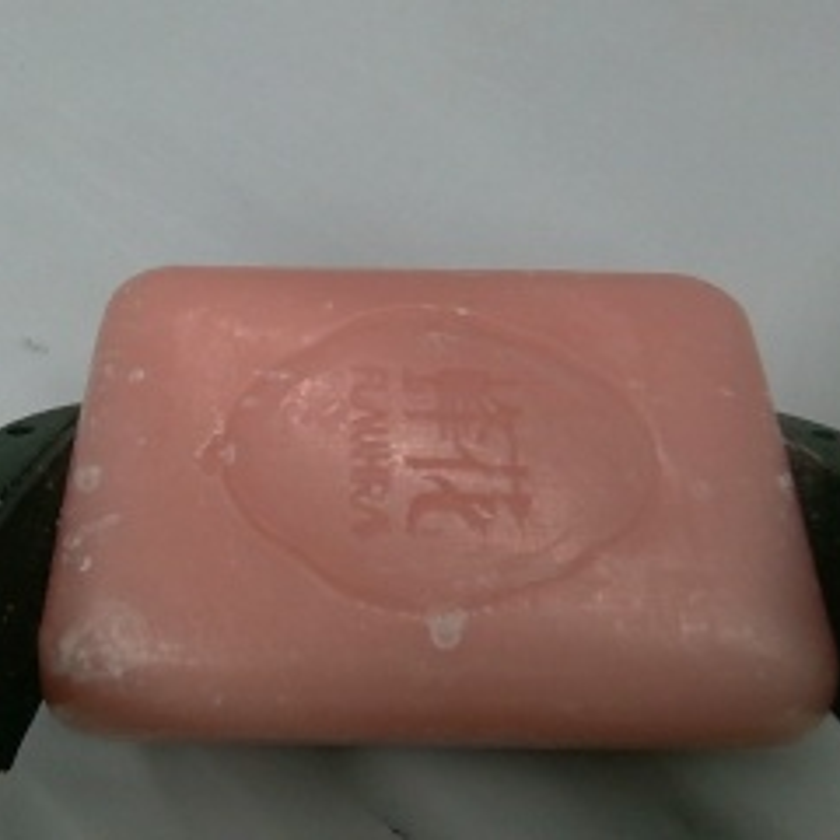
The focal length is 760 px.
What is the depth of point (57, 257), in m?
0.133
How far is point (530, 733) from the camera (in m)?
0.067
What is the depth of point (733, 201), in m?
0.135
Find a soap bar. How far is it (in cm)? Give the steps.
Position in the image: (432, 533)
Edges: (67, 500), (795, 514)
Apparent size = √((795 − 67)² + (514 − 500)²) = 728 px
True size ≈ 7.1 cm
Distance = focal length × true size / apparent size = 760 × 7.1 / 728 = 7.4 cm
